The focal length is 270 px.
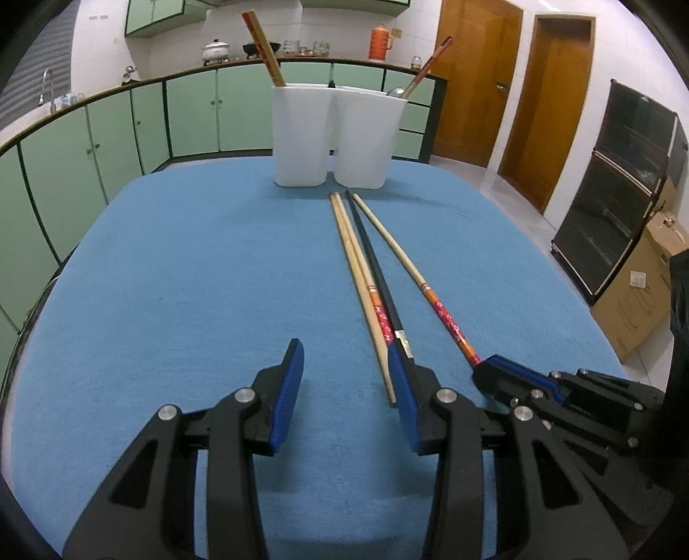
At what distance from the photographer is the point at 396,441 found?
0.379 ft

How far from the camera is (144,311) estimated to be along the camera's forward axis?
0.15 metres

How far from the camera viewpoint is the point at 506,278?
221mm

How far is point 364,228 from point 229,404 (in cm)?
20.3

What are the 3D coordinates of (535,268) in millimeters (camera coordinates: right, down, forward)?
(215, -16, 244)

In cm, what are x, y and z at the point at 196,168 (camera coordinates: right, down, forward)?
(-23.3, -17.7, 33.6)

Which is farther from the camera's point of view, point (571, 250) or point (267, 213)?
point (571, 250)

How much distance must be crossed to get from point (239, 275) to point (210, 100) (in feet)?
6.74

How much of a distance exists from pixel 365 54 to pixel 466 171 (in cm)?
141.8

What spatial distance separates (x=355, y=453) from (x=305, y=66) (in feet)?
6.59

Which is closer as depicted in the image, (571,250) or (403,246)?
(403,246)

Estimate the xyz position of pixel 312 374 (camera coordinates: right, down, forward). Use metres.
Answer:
(-0.019, 0.051, 0.139)

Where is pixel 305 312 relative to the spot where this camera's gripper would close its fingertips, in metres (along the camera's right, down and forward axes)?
(-0.026, -0.015, 0.039)

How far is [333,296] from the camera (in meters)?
0.18

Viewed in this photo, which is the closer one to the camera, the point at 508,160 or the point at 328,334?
the point at 328,334

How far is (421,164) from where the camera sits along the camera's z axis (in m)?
0.43

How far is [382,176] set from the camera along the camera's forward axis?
0.32m

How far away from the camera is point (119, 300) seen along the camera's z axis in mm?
152

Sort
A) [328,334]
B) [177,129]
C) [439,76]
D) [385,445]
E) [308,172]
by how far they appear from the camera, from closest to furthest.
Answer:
[385,445] → [328,334] → [308,172] → [439,76] → [177,129]

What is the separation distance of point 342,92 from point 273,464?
1.014 feet

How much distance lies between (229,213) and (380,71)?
6.021 ft

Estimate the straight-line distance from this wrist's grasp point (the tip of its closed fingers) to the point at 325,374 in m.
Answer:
0.02

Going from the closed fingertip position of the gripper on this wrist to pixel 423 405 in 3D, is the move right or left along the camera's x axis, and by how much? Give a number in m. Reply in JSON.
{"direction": "right", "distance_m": 0.025}

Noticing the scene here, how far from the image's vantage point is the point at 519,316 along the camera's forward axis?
0.614 ft

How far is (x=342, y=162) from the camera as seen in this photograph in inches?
11.59

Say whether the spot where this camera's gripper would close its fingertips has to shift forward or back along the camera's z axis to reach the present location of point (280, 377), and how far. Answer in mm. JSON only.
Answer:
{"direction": "back", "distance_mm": 39}

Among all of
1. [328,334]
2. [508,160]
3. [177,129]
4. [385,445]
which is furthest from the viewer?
[508,160]
